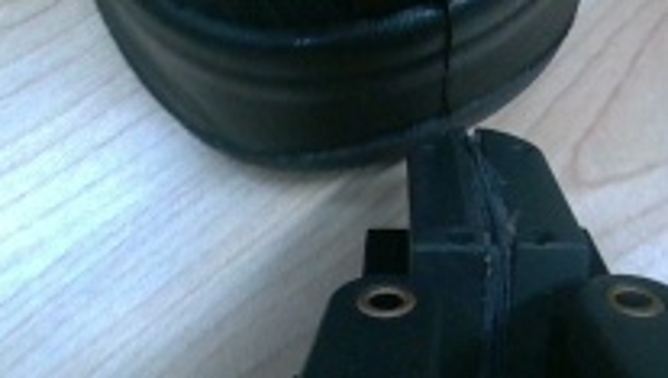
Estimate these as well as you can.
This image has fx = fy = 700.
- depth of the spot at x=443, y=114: 99 millimeters
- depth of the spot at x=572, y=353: 72 millimeters
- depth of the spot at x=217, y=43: 100 millimeters
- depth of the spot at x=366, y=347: 66 millimeters
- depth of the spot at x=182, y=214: 126 millimeters
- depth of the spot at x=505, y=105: 125 millimeters
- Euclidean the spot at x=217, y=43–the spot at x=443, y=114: 33 millimeters
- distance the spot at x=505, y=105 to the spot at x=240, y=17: 52 millimeters
